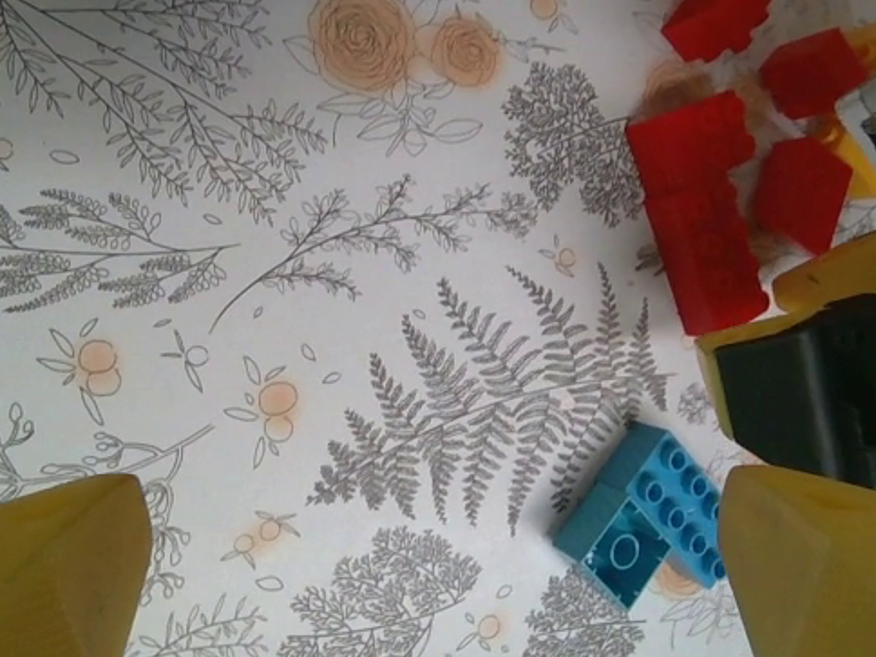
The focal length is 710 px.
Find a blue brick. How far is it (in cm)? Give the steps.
Location: (650, 467)
Edges: (653, 525), (705, 475)
Size in the image = √((705 − 653)² + (525 − 475)²) = 72 px
Real size ≈ 3.0 cm
Distance = focal length × real size ÷ size in the image = 710 × 3.0 ÷ 72 = 29.6 cm
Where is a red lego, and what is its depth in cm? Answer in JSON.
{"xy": [723, 11], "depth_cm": 28.3}
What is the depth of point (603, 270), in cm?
29.1
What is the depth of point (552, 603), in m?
0.28
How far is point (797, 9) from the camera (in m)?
0.34
